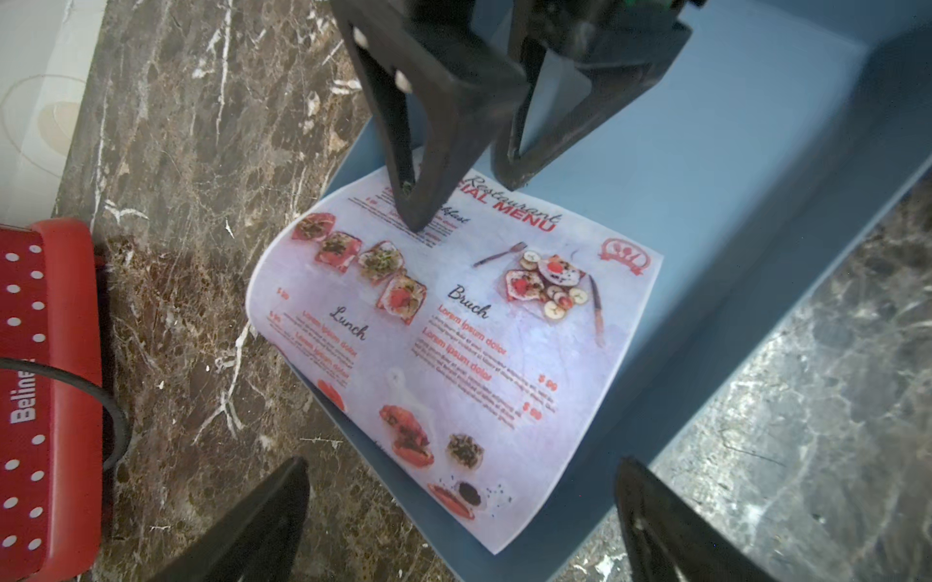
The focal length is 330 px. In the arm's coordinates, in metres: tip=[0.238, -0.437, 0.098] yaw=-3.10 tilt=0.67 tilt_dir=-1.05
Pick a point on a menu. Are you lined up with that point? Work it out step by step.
Menu: at (457, 330)
Going straight down, the gripper lands at: (476, 457)
Offset right in the picture ≈ -0.007 m
Offset up in the picture ≈ 0.039 m
Picture right, in the arm's axes = (cos(yaw), sin(yaw)) = (cos(-3.10), sin(-3.10)) = (-0.999, -0.042)
Picture up, in the arm's axes = (-sin(yaw), cos(yaw)) = (0.042, -0.999)
Move = offset right · picture right + offset up · picture up = -0.007 · (-0.999, -0.042) + 0.039 · (0.042, -0.999) = (0.009, -0.039) m
Goal = tip + move = (0.238, -0.437) + (0.009, -0.039) = (0.247, -0.476) m
Length of the move = √(0.009² + (-0.039)²) = 0.040 m
Lined up (within 0.02 m)? 0.040 ≥ 0.02, so no
